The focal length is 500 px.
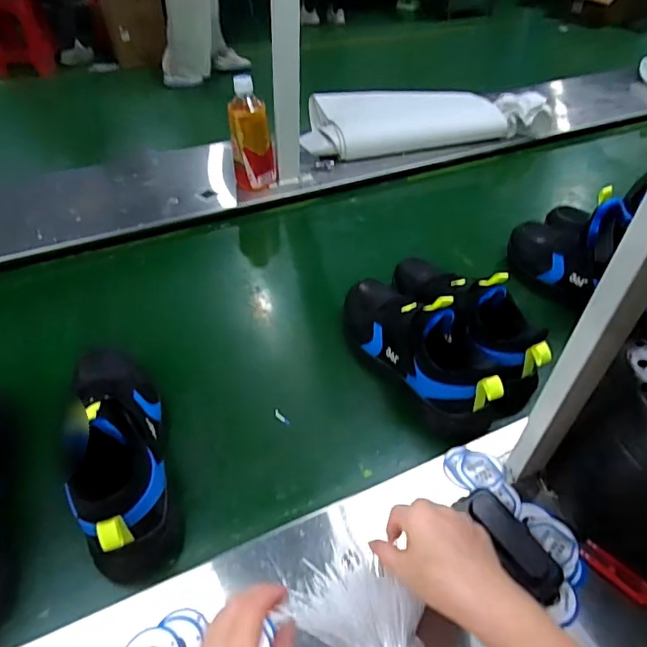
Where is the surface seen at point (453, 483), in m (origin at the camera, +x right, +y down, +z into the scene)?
(0.136, 0.167, 0.521)

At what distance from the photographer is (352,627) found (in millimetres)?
422

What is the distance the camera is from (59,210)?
2.719ft

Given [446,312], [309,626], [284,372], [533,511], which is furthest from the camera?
[284,372]

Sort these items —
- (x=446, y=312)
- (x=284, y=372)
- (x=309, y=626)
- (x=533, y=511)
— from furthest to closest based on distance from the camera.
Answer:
(x=284, y=372), (x=446, y=312), (x=533, y=511), (x=309, y=626)

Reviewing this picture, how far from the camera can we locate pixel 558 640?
1.019 feet

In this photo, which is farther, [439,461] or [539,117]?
[539,117]

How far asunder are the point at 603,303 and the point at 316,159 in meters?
0.727

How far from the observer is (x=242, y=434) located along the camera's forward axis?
589 millimetres

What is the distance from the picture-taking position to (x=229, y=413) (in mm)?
608

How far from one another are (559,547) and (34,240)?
0.844m

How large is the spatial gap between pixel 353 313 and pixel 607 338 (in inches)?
14.18

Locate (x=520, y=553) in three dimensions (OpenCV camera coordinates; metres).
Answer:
(0.176, 0.206, 0.445)

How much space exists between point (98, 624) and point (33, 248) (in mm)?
598

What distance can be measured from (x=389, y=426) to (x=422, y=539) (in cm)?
22.9

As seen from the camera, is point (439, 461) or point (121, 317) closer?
point (439, 461)

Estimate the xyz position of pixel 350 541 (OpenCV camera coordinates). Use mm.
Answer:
(25, 207, 472)

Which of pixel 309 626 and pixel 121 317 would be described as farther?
pixel 121 317

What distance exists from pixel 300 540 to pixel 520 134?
3.168 feet

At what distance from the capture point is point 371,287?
2.307 ft

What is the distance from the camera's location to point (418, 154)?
40.70 inches

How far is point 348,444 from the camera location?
0.587 meters

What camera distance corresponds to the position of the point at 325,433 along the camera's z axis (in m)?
0.598
